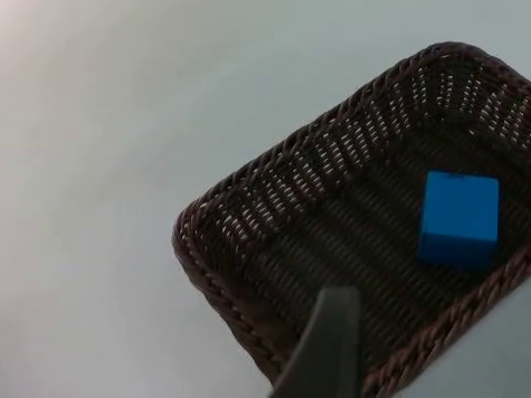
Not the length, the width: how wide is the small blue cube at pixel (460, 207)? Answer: About 0.052m
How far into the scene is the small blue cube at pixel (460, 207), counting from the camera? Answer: About 0.474m
